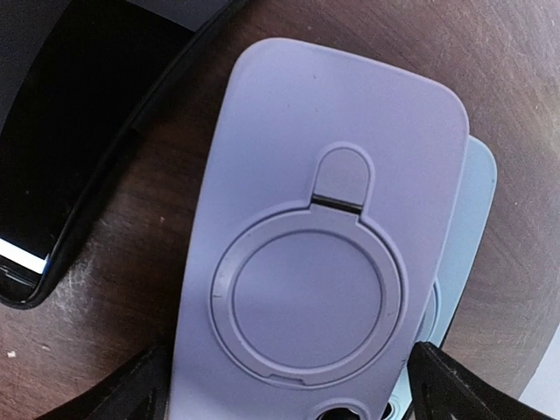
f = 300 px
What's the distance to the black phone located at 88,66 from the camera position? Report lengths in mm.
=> roughly 63 millimetres
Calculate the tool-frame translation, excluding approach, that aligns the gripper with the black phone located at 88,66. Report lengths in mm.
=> left 55 millimetres / up 97 millimetres
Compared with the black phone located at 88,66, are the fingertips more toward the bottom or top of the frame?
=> bottom
